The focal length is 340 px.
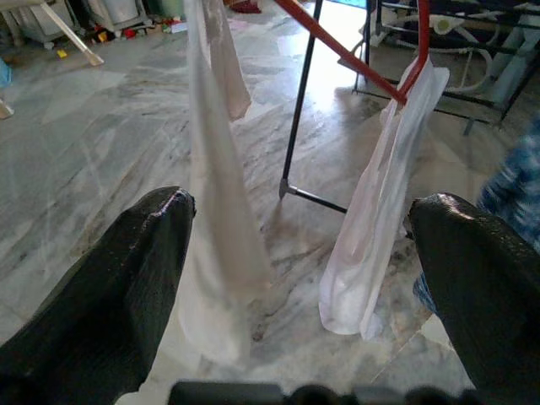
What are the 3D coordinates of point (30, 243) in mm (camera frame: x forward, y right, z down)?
(958, -672, 119)

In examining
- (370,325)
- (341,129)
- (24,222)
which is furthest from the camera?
(341,129)

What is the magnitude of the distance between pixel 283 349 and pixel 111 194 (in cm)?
69.7

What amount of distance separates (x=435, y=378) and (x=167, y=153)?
39.44 inches

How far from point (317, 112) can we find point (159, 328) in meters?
1.310

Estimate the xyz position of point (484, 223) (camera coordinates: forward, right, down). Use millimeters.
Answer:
(75, 47, 5)

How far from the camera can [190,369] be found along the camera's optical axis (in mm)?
740

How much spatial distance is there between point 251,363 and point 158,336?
0.741 meters

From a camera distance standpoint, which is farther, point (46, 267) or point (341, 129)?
point (341, 129)

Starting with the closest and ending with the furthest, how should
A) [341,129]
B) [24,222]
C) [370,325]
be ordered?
[370,325] < [24,222] < [341,129]

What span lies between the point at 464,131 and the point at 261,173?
2.447 ft

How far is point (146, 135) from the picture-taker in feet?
4.094

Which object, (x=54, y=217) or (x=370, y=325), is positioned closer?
(x=370, y=325)

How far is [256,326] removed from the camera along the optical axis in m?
0.797

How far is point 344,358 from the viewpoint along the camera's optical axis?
75.2 centimetres

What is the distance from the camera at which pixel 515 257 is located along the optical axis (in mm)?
65

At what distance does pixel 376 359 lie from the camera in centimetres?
75.0

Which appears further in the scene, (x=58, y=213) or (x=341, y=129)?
(x=341, y=129)

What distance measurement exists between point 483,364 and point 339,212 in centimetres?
95.3

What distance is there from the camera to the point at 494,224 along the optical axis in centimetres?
7.5

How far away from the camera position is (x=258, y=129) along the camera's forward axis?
1255 mm

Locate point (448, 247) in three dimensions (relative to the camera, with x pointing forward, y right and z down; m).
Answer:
(0.082, 0.043, 0.011)

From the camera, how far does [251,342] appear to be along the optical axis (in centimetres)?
77.3
